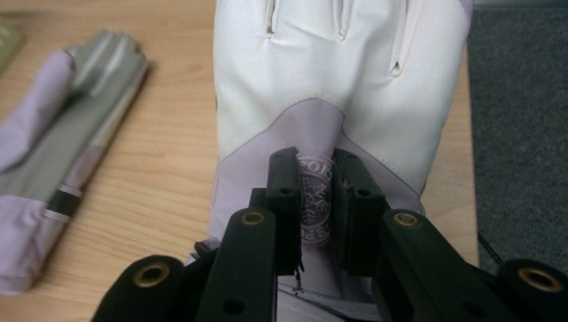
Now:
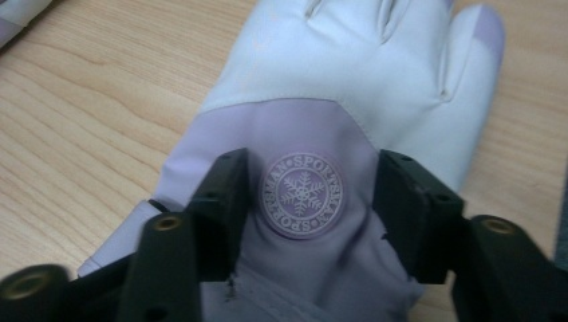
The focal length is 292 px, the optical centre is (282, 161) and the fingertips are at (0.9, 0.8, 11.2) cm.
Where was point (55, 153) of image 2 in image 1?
[153, 220]
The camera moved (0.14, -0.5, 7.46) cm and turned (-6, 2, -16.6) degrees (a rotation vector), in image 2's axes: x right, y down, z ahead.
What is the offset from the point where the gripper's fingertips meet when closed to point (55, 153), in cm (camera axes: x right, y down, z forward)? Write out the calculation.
In image 1: (153, 220)
Lens distortion: small
Corrected for the turn = (153, 220) rotated by (6, -2, 16.6) degrees = (135, 149)
Parallax in x = 135 - 55 = 80 px
Pixels from centre = 135 - 282 = -147 px
Depth = (focal length · move right - pixels from centre · move ahead) / parallax = (292 · 0.14 - (-147) · 7.46) / 80 = (40.88 - (-1096.62)) / 80 = 1137.5 / 80 = 14.2 cm
Right of the camera ≈ -11.2 cm
Down from the camera ≈ -0.4 cm
Offset = (right, down, depth) - fingertips = (-11.2, -0.4, 14.2) - (0.9, 0.8, 11.2) = (-12.1, -1.2, 3.0) cm
Between the fingers? no
